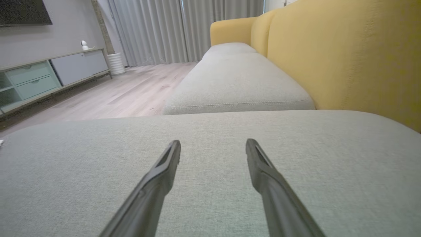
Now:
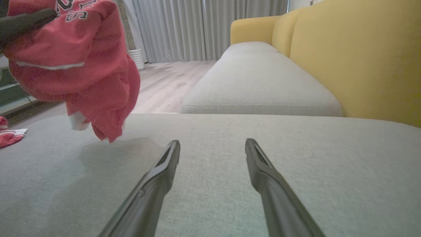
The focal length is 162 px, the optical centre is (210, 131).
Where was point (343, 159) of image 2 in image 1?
[308, 146]
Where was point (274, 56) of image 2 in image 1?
[252, 56]
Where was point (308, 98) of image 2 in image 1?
[282, 94]
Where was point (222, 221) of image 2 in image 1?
[201, 207]
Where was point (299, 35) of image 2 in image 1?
[274, 35]
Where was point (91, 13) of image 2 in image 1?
moved
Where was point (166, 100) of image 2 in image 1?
[150, 104]
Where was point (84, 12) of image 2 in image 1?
moved
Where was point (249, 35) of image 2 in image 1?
[228, 36]
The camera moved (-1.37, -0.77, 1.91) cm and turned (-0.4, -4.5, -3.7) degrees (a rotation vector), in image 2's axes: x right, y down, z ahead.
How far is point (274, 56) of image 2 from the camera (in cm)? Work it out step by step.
Same point in image 1: (252, 56)
Lens distortion: small
Without the rotation = (252, 56) rotated by (0.4, 4.5, 3.7) degrees = (271, 56)
Shift in x = 271 - 274 = -3 px, too small to triangulate
Estimated depth ≈ 112.0 cm
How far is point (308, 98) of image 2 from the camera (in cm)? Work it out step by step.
Same point in image 1: (282, 94)
Lens distortion: small
Without the rotation = (282, 94) rotated by (0.4, 4.5, 3.7) degrees = (300, 97)
Shift in x = 300 - 308 = -8 px, too small to triangulate
Estimated depth ≈ 50.4 cm
